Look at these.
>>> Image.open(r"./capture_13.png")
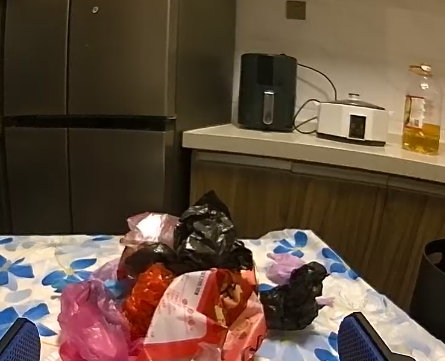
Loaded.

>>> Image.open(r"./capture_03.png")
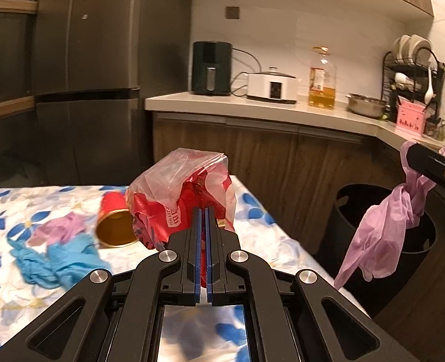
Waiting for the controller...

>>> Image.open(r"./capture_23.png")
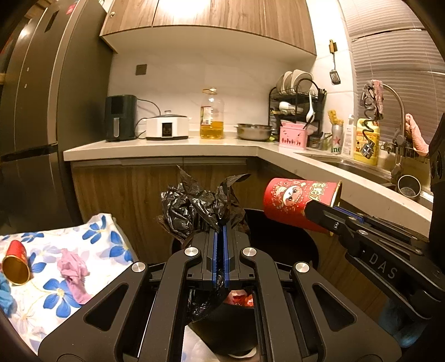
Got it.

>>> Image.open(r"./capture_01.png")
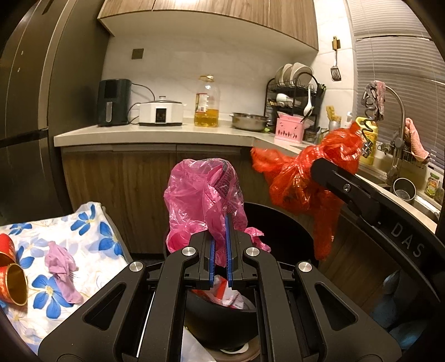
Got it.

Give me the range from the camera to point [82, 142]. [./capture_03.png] About 84.5 cm
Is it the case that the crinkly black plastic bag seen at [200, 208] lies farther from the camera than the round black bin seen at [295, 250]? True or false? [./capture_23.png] False
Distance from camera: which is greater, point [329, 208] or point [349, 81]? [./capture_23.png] Point [349, 81]
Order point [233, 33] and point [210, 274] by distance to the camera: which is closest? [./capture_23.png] Point [210, 274]
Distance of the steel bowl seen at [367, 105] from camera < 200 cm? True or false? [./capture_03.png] True
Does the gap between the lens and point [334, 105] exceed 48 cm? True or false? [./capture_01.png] True
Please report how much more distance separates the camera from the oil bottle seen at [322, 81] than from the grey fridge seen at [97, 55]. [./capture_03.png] About 30.9 cm
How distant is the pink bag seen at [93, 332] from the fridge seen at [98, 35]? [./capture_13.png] About 97.4 cm
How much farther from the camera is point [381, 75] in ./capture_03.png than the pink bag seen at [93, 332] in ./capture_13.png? 77.5 cm
